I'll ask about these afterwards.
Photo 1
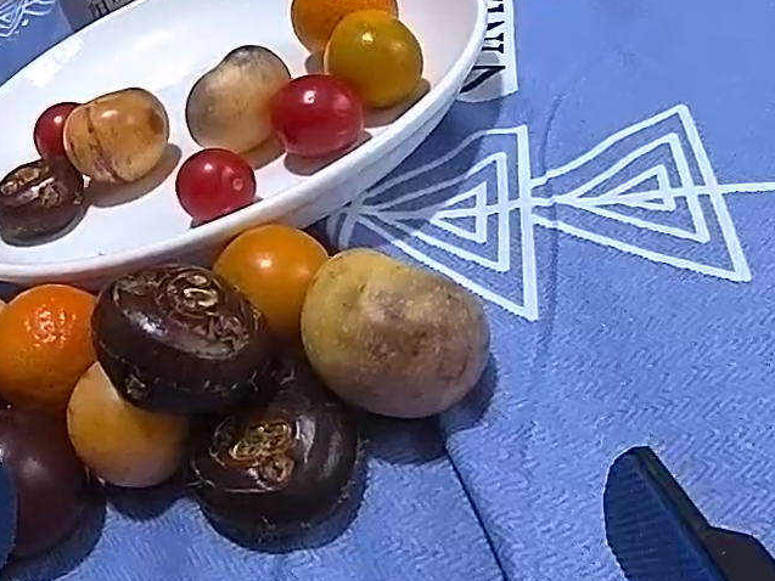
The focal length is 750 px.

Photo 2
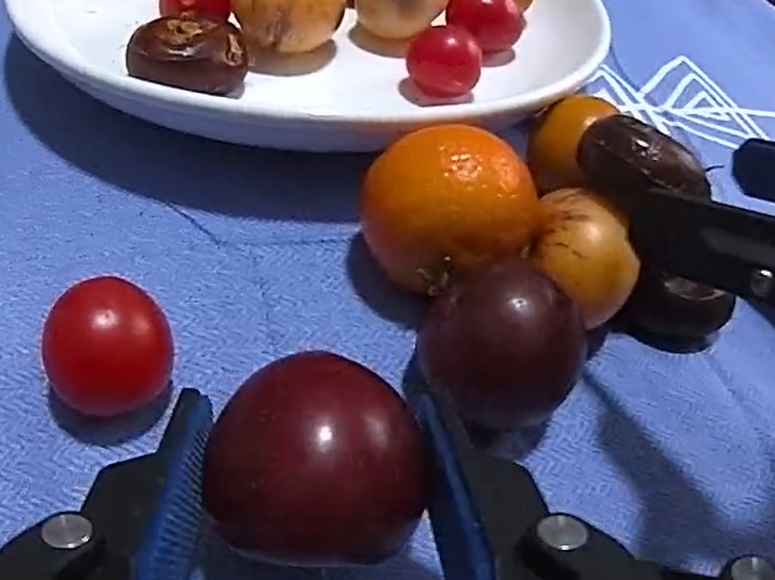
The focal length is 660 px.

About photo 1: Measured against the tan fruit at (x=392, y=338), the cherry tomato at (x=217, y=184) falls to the left in the image.
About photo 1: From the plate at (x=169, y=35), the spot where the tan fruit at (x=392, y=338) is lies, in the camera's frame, 0.097 m to the right, 0.138 m down and 0.241 m back.
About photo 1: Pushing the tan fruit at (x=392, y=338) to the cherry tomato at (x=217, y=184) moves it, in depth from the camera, farther
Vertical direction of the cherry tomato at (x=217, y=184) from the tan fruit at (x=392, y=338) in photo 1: up
